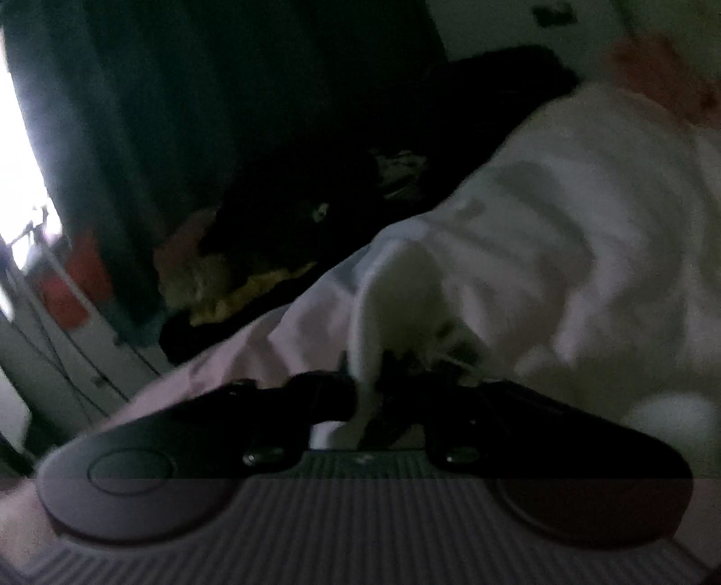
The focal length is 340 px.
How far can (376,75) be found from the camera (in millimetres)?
1147

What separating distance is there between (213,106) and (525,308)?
119.5 cm

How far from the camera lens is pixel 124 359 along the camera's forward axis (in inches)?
30.41

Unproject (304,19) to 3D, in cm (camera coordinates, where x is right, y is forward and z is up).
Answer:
(-24.3, 97.4, 101.3)

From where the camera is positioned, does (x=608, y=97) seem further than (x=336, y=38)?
No

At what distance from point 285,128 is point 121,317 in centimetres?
84.8

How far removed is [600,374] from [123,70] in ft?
4.73

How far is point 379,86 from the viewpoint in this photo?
116.5cm

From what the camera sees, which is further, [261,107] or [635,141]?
[261,107]

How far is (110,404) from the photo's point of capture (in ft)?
2.27

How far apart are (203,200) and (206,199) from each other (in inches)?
0.49

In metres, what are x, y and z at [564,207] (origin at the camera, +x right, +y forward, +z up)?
(0.159, 0.233, 0.062)

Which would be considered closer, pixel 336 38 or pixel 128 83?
pixel 128 83

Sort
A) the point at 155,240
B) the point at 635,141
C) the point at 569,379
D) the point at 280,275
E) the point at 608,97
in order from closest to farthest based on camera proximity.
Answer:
the point at 569,379 → the point at 635,141 → the point at 608,97 → the point at 280,275 → the point at 155,240

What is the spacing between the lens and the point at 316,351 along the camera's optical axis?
0.22m

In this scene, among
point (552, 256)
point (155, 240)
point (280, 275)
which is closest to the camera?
point (552, 256)

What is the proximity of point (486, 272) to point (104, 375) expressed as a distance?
37.15 inches

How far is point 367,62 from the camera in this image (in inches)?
43.93

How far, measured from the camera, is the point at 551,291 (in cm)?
18.4

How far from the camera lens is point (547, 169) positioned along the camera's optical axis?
0.910ft

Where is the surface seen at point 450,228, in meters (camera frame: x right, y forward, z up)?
(0.064, 0.254, 0.043)

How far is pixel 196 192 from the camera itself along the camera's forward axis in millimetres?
1042

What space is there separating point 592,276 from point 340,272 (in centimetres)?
18.8
